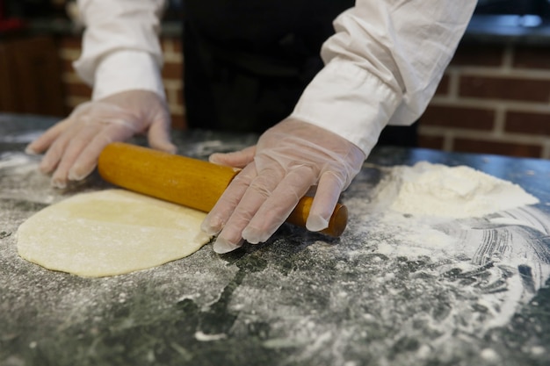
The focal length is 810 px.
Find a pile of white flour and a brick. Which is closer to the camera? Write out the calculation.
Pile of white flour: at (447, 191), depth ≈ 93.9 cm
Brick: at (497, 147), depth ≈ 155.0 cm
Compare the depths: 93.9 < 155.0
Closer to the camera: pile of white flour
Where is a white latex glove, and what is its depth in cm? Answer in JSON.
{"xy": [281, 182], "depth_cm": 85.8}
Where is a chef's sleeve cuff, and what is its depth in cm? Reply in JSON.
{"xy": [348, 104], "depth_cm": 92.1}
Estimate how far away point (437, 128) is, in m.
1.585
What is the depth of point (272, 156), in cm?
90.0
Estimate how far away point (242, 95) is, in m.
1.250
